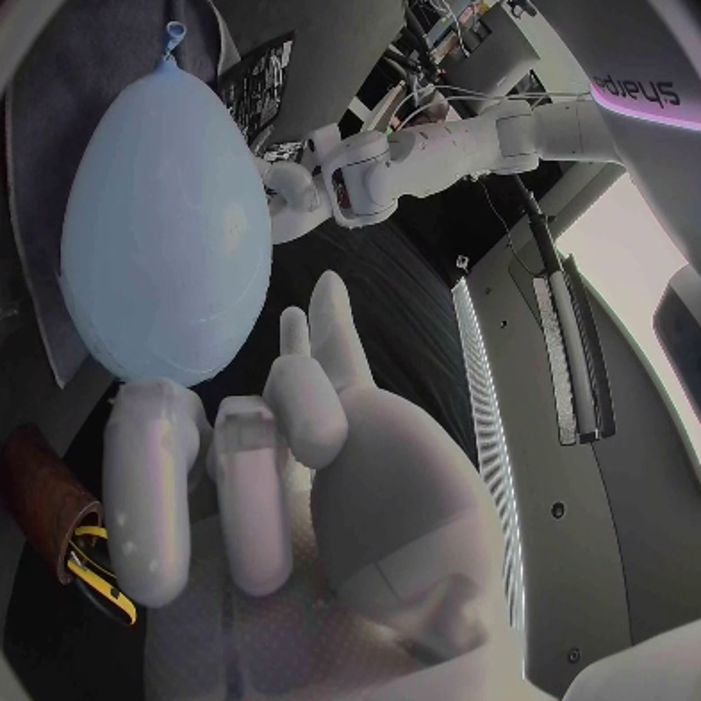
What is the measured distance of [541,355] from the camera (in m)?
1.45

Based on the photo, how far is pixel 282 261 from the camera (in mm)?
1182

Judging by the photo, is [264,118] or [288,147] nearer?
[264,118]

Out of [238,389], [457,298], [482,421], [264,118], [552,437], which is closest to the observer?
[264,118]

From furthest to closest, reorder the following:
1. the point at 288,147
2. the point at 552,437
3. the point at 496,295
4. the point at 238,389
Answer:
the point at 496,295
the point at 552,437
the point at 238,389
the point at 288,147

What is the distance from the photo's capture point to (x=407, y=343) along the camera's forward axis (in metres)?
1.59

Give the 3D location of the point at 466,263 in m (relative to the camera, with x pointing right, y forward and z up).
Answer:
(1.390, 2.642, 0.863)

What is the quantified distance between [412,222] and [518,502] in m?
2.47

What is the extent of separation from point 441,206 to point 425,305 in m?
1.16

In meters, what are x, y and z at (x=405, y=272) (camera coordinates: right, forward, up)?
(0.503, 2.130, 0.580)

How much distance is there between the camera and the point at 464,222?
249.4 centimetres

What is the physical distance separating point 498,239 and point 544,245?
2469 mm

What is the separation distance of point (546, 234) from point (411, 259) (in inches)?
75.37

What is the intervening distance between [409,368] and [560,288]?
1.04m

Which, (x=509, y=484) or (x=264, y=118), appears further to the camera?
(x=509, y=484)

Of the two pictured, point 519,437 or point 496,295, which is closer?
point 519,437

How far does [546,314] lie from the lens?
0.50m

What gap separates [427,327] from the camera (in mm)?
1912

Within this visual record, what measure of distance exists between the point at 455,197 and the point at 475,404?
6.093ft

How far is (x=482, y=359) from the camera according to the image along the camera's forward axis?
1.95 metres

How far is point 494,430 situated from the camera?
1.51m

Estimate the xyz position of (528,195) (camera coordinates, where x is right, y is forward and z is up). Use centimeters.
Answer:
(52.1, 54.4, 37.8)

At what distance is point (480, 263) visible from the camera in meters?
2.62
